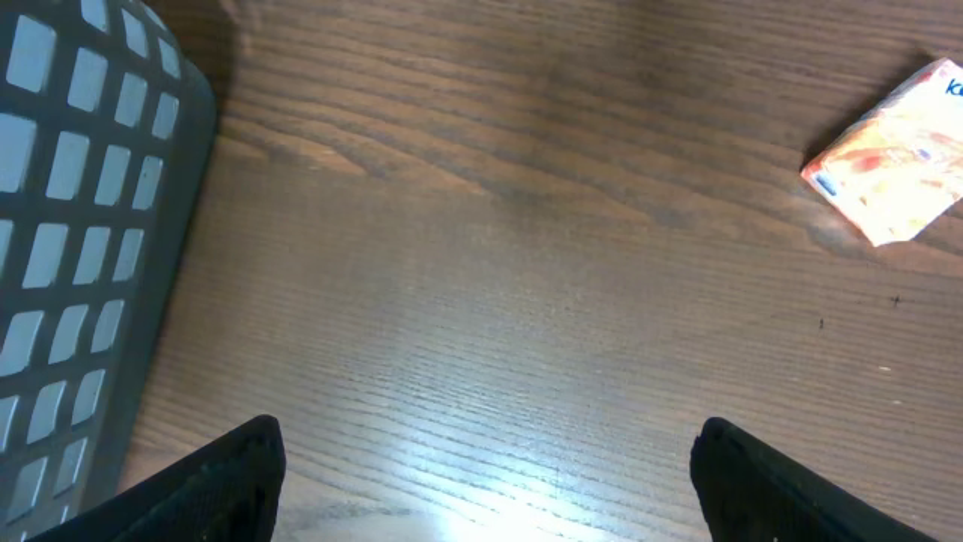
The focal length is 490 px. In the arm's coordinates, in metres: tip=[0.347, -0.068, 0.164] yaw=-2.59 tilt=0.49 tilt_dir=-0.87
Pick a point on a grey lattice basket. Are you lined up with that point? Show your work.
Grey lattice basket: pixel (106, 95)
Where the gripper would land: (509, 342)
Error right in the picture ≈ -0.163 m
Error up in the picture ≈ 0.107 m
Picture right, in the arm's axes = (cos(yaw), sin(yaw)) = (cos(-2.59), sin(-2.59)) = (-0.852, -0.524)
Picture up, in the arm's axes = (-sin(yaw), cos(yaw)) = (0.524, -0.852)
Move = error right * picture right + error up * picture up = -0.163 * (-0.852, -0.524) + 0.107 * (0.524, -0.852) = (0.195, -0.006) m
Target = tip + move = (0.347, -0.068) + (0.195, -0.006) = (0.542, -0.074) m
Distance to move = sqrt(0.195^2 + (-0.006)^2) = 0.195 m
Lined up (within 0.02 m)? 0.195 >= 0.02, so no
